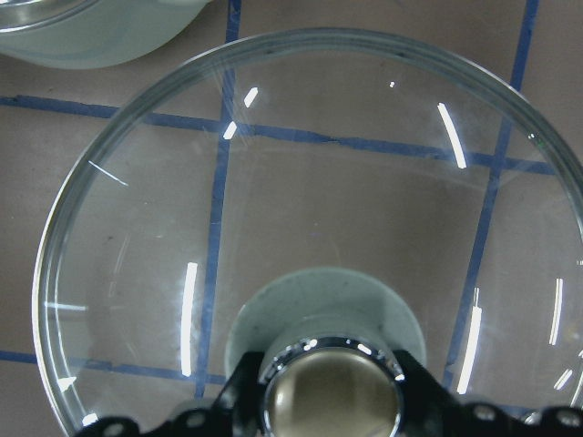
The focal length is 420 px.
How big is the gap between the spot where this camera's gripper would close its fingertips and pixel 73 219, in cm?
12.1

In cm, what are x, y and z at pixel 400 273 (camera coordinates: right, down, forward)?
(9.6, 5.0, 38.2)

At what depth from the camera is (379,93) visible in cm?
34.9

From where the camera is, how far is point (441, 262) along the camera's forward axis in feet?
1.249

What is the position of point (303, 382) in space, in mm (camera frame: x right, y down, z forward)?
(3, 47, 121)

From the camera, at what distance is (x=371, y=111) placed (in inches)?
13.91

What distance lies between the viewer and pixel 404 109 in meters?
0.351

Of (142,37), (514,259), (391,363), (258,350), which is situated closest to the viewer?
(391,363)

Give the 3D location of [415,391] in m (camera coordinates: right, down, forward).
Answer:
(0.036, 0.050, 0.124)

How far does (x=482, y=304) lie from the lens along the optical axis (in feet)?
1.275

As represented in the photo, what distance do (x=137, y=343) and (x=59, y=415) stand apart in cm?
20.1

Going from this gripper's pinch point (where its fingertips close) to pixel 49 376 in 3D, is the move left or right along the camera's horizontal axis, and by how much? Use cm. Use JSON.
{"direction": "left", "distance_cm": 11.4}

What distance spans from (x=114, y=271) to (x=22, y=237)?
0.096 metres

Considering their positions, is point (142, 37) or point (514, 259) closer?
point (142, 37)

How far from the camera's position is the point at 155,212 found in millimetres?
360

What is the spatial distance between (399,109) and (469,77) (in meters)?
0.185

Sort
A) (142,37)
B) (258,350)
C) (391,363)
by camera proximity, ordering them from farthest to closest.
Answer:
(142,37) > (258,350) > (391,363)

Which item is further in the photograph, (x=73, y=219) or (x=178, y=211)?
(x=178, y=211)

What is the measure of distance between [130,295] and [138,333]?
3.6 cm

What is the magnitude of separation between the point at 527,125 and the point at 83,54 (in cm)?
29.5

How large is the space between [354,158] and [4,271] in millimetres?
328

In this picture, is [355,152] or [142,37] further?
[355,152]

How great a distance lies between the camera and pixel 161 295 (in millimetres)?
372

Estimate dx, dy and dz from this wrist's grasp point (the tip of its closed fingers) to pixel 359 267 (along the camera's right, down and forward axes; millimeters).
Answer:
(48, -14, 221)

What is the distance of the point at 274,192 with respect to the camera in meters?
0.366

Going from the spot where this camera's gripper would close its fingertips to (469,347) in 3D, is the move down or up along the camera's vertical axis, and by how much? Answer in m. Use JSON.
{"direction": "down", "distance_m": 0.063}

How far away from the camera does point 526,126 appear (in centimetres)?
17.6
